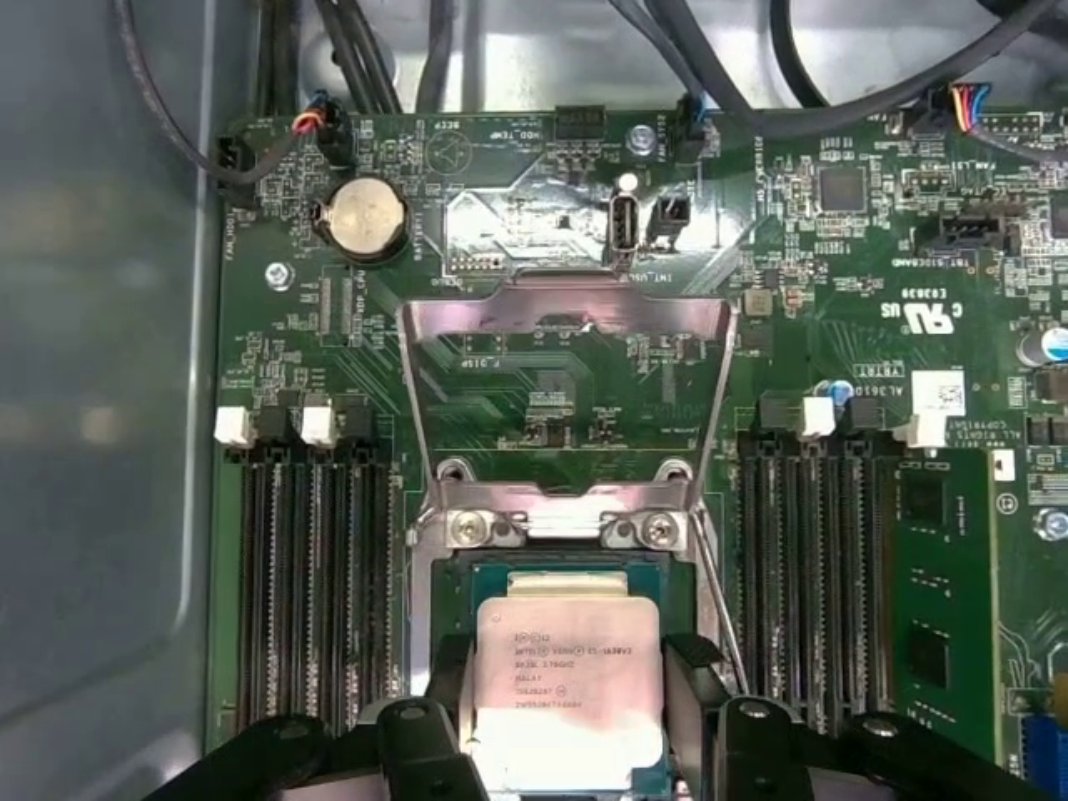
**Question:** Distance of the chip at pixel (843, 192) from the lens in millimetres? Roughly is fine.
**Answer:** ~170mm

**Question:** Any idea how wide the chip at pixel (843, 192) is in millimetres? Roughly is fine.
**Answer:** ~12mm

